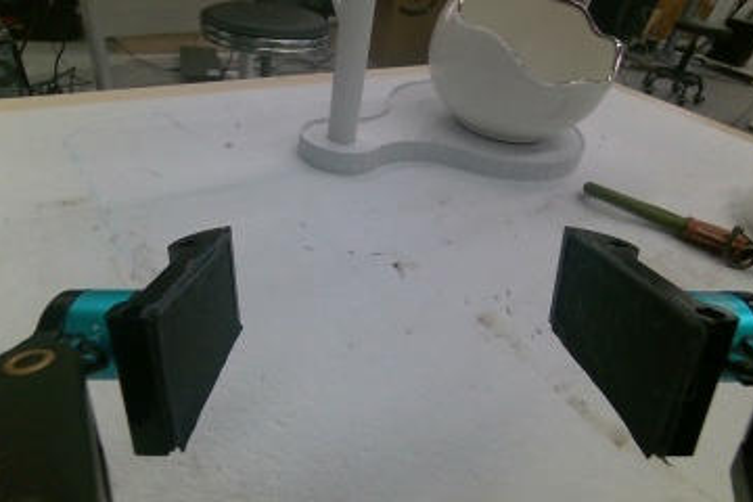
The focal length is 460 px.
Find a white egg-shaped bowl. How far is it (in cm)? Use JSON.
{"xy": [505, 65], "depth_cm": 29.7}
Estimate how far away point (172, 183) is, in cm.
26.9
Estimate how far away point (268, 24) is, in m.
1.081
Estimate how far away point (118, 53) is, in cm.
219.8
